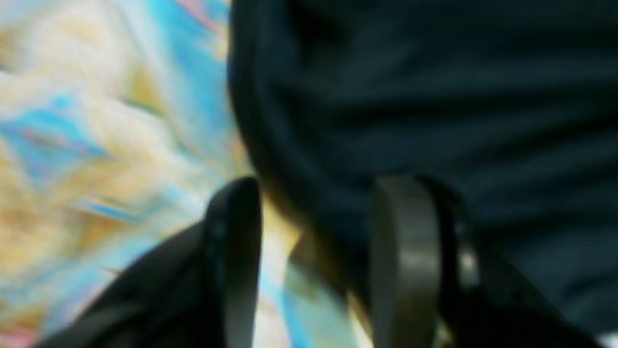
**which one is more distant the point at (454, 126) or the point at (208, 295)**
The point at (454, 126)

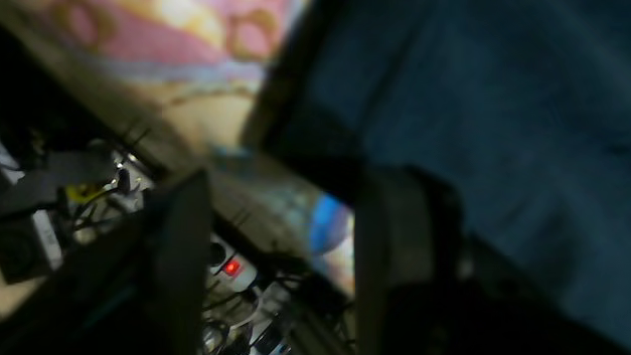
**which one is more distant the point at (35, 257) or the point at (521, 158)**
The point at (35, 257)

